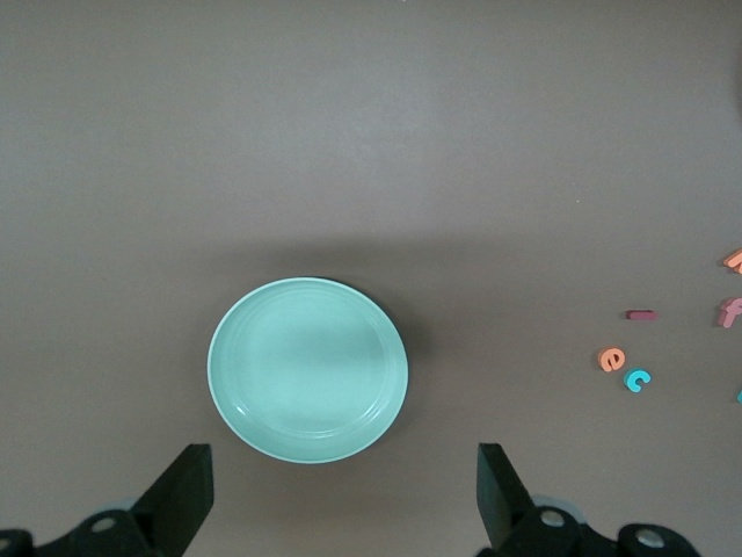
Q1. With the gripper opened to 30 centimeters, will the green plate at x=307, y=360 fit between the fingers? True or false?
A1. true

